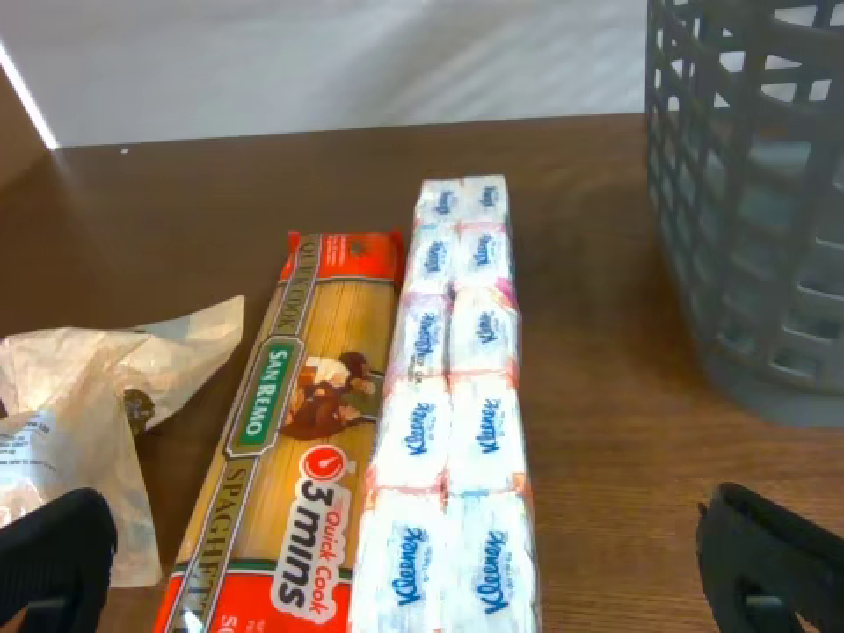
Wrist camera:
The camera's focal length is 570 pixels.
**Question:** How far should the hand move laterally to line up with the whitish bag located at (88, 384)?
A. 16.4 cm to the left B. 16.4 cm to the right
**Answer:** A. 16.4 cm to the left

**Question:** How far to go forward till I'm level with the whitish bag located at (88, 384)?
A. 27.2 cm B. 16.4 cm C. 9.9 cm D. 5.9 cm
**Answer:** B. 16.4 cm

